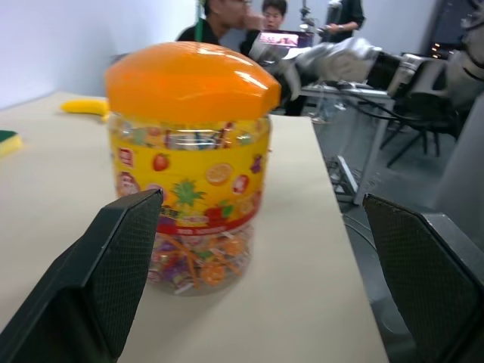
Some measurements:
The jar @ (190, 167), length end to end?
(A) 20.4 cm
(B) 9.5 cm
(A) 20.4 cm
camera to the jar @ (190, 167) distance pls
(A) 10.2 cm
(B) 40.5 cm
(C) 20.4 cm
(C) 20.4 cm
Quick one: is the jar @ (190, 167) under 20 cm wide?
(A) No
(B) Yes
(B) Yes
